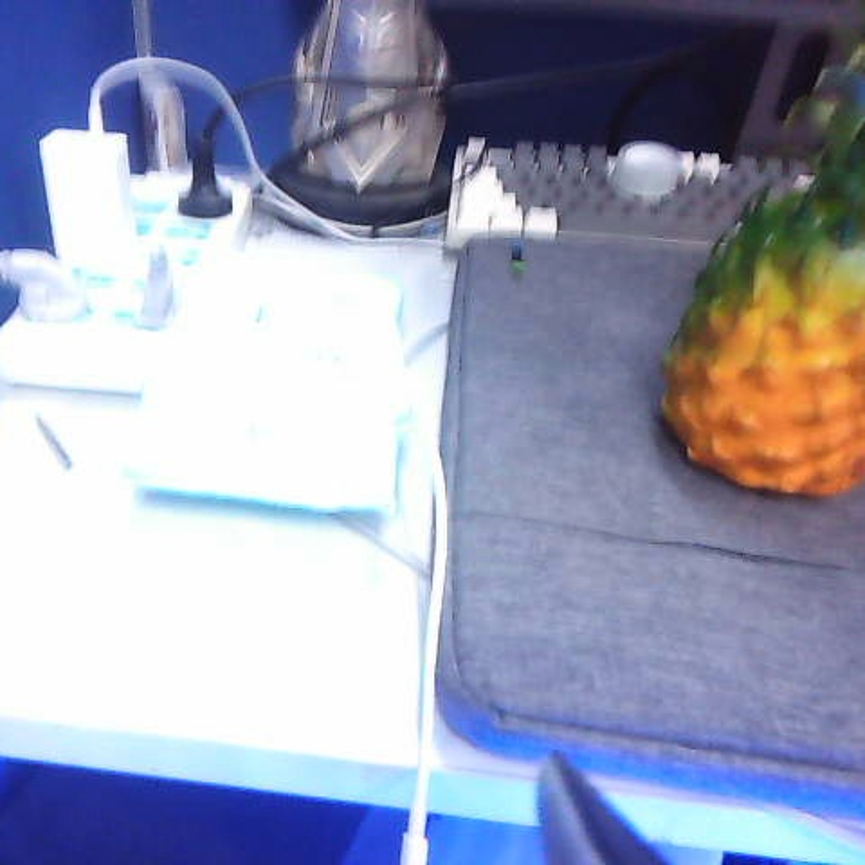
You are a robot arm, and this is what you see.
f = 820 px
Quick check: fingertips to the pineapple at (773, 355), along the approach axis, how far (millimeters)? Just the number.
235
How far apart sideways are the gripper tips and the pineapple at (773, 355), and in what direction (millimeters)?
right: 186
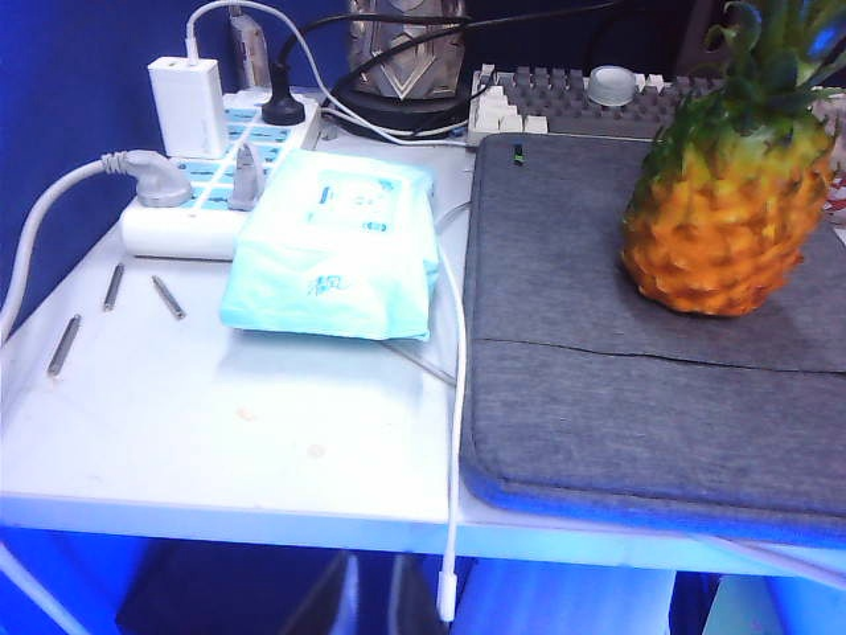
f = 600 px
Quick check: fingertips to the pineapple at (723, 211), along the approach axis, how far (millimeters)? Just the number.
246
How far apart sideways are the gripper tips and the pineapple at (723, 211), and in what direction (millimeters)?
right: 161
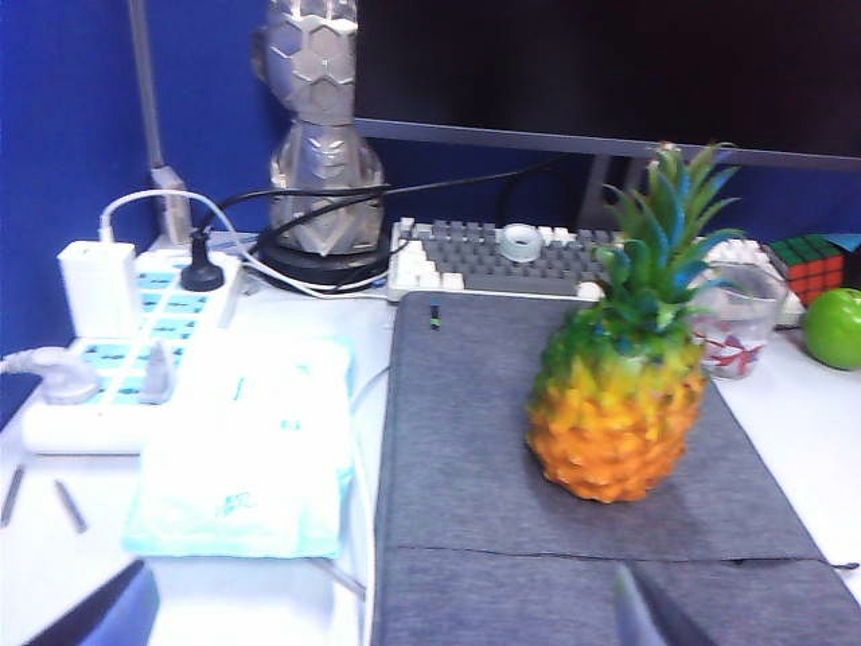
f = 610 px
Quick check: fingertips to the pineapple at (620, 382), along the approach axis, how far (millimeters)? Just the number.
228
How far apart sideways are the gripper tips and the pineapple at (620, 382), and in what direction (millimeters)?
right: 110
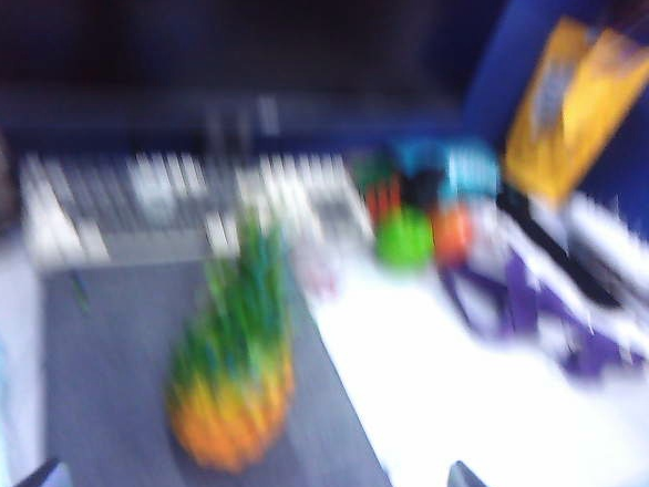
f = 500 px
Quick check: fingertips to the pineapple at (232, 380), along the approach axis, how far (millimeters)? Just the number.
217
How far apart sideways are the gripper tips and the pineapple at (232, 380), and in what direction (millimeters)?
left: 46
